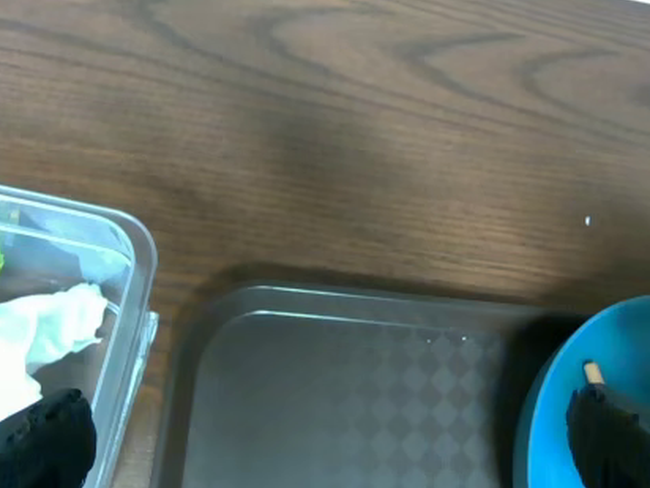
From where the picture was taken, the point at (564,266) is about 0.34 m away.
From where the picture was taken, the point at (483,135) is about 0.36 m away.
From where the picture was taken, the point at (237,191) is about 0.31 m away.
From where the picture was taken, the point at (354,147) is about 0.34 m away.
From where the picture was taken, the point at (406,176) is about 0.34 m away.
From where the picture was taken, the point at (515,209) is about 0.35 m away.
